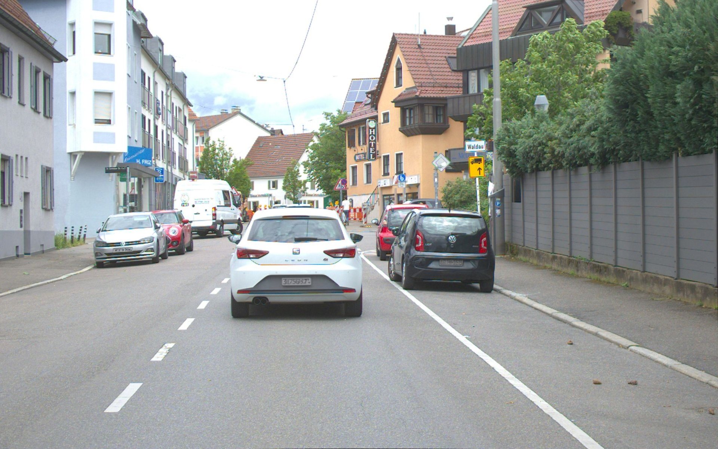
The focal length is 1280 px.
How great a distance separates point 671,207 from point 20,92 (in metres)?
23.0

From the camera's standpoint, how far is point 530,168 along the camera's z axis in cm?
3109

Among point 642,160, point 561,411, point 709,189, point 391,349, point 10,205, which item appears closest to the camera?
point 561,411

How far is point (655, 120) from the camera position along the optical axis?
19416 mm

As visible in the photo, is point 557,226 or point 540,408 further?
point 557,226

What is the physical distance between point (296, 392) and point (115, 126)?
48.1 m

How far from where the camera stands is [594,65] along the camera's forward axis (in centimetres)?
3923

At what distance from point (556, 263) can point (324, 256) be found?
13.6m

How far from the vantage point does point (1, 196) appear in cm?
3463

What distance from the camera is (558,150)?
27.4 meters

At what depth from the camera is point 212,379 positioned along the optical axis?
11.2m

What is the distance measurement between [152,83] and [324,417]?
202 feet

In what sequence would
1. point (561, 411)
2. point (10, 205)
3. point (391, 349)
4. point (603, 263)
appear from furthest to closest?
1. point (10, 205)
2. point (603, 263)
3. point (391, 349)
4. point (561, 411)

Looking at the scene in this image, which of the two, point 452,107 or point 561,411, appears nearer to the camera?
point 561,411

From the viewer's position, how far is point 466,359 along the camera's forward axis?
41.7 feet

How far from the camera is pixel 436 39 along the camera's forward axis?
79189 mm

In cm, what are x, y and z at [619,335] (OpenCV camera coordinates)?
(314, 137, 1531)

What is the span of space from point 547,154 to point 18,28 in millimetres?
17299

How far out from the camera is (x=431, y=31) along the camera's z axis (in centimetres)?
7896

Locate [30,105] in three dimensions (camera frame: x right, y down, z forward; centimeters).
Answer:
(-987, -345, 3881)

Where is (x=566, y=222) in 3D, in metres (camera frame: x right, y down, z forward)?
(4.57, 0.05, 27.89)

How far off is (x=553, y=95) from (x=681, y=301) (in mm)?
18508

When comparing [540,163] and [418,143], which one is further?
[418,143]
